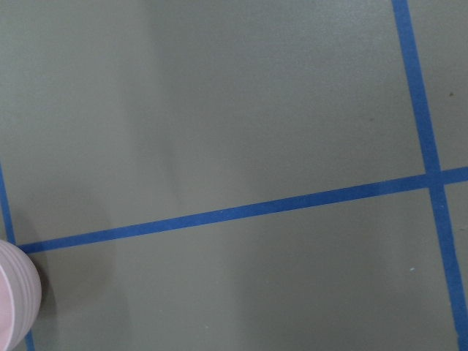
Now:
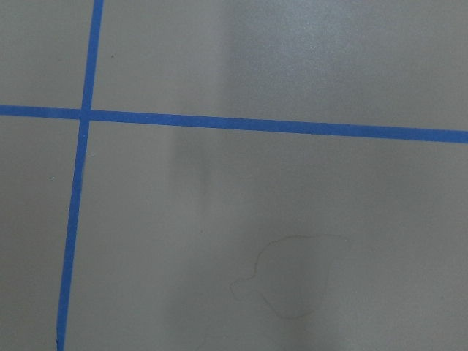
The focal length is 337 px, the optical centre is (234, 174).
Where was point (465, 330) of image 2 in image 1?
out of view
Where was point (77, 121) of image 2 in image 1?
[426, 189]
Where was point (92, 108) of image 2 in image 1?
[442, 168]
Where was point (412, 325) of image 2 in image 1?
out of view
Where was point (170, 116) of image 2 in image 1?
out of view
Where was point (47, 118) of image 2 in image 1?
[379, 197]
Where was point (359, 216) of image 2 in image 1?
out of view
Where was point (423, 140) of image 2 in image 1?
out of view
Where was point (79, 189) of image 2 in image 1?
[456, 275]
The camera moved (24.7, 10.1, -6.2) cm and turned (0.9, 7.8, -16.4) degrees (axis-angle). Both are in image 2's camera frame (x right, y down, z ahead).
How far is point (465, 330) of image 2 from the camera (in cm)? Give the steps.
Same point in image 1: out of view, so can't triangulate
Estimated depth ≈ 27.4 cm
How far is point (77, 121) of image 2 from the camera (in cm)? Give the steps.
Same point in image 1: (426, 189)
Lens distortion: small
Corrected for the turn = (426, 189) rotated by (-0.9, -7.8, 16.4) degrees = (358, 237)
Disparity in x = 358 - 77 = 281 px
Pixels from centre = 358 - 234 = 124 px
Depth = (focal length * move right - pixels from centre * move ahead) / disparity = (337 * 24.7 - 124 * (-6.2)) / 281 = (8323.9 - (-768.8)) / 281 = 9092.7 / 281 = 32.4 cm
